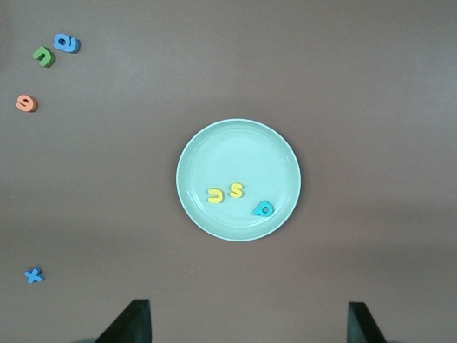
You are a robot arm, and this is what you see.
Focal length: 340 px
Quick one: lateral offset from the jaws to the blue plate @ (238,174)?
Answer:
left: 4.4 centimeters
Say the depth of the blue plate.
Answer:
55.5 centimeters
